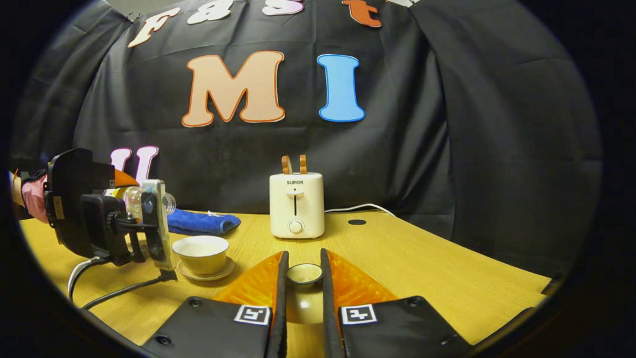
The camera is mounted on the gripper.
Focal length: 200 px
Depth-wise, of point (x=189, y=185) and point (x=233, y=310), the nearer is point (x=233, y=310).
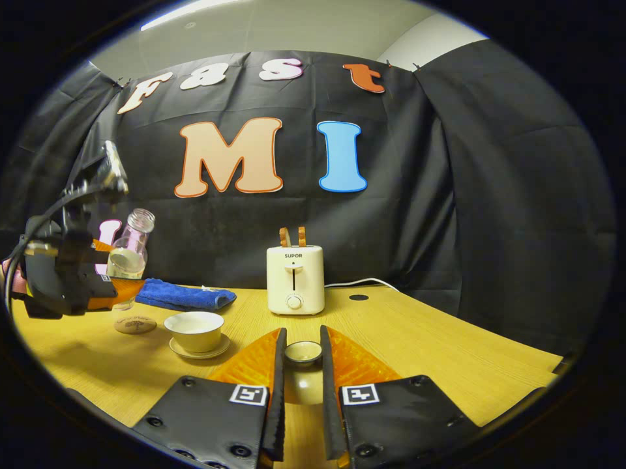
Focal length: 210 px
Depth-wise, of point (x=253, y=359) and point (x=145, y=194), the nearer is point (x=253, y=359).
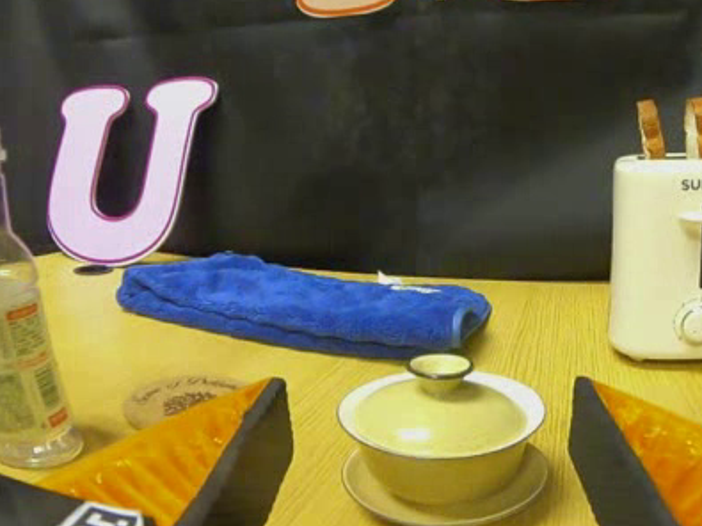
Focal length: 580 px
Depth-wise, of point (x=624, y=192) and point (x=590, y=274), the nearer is point (x=624, y=192).
